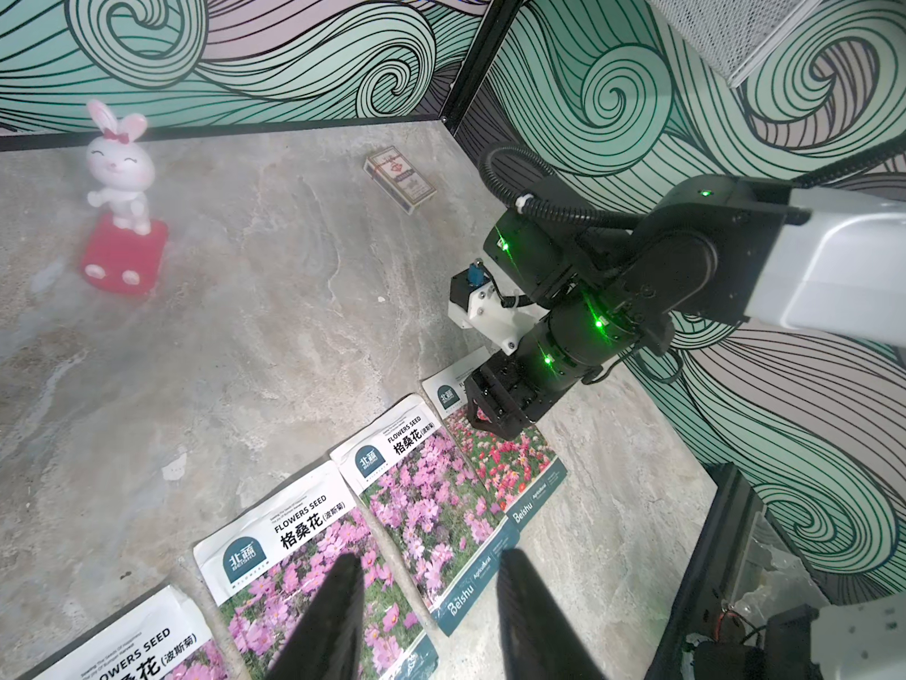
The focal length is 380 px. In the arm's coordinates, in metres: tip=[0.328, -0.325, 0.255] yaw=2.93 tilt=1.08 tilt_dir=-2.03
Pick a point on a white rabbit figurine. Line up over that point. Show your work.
White rabbit figurine: at (121, 175)
Going straight down, the gripper lands at: (293, 586)
Error right in the image ≈ -0.182 m
Error up in the image ≈ 0.248 m
Image right, in the arm's axes = (cos(yaw), sin(yaw)) = (cos(2.93), sin(2.93)) = (-0.978, 0.210)
Image up, in the arm's axes = (-sin(yaw), cos(yaw)) = (-0.210, -0.978)
Move = error right × image right + error up × image up = -0.182 × (-0.978, 0.210) + 0.248 × (-0.210, -0.978) = (0.126, -0.281) m
New position = tip + move = (0.328, -0.325) + (0.126, -0.281) = (0.454, -0.606) m
Length of the move = √(0.126² + (-0.281)²) = 0.308 m
Lined up before moving (within 0.02 m)? 0.308 ≥ 0.02, so no
